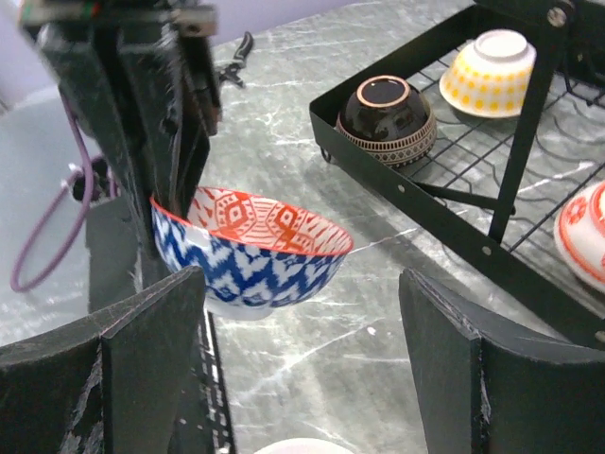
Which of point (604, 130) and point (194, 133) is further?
point (604, 130)

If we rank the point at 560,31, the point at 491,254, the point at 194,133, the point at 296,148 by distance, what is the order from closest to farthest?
the point at 560,31, the point at 194,133, the point at 491,254, the point at 296,148

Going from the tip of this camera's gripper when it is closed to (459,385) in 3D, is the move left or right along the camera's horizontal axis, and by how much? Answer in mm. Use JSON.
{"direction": "right", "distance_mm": 34}

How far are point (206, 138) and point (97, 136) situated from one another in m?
0.068

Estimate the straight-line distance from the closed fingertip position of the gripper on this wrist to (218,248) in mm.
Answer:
54

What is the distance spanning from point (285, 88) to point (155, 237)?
44.4cm

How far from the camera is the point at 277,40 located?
697mm

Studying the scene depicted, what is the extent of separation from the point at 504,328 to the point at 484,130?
17.70 inches

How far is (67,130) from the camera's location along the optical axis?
0.631 m

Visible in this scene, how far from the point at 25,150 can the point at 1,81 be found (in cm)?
16.6

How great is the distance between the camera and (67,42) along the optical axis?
169mm

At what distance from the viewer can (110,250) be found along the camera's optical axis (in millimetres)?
461

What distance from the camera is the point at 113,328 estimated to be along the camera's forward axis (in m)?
0.090

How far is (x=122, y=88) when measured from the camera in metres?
0.187

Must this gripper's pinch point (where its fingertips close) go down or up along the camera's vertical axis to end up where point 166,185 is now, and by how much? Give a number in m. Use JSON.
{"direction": "up", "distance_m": 0.039}

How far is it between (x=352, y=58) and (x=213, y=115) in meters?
0.448

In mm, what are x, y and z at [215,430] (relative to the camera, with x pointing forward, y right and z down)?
(329, -69, 162)

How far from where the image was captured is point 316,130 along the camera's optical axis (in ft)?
1.521

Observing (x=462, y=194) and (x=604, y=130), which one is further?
(x=604, y=130)

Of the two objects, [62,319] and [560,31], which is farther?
[62,319]

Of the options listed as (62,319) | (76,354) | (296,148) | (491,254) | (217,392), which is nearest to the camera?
(76,354)

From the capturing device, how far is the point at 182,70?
0.642 ft

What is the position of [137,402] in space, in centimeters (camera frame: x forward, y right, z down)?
(9.8, -3.9, 4.1)

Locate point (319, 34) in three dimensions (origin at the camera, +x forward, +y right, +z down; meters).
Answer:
(0.685, 0.030, -0.323)

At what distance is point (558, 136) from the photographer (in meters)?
0.453

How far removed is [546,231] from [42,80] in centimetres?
78.7

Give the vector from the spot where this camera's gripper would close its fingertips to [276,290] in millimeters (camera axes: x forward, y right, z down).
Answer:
(54, -12, 13)
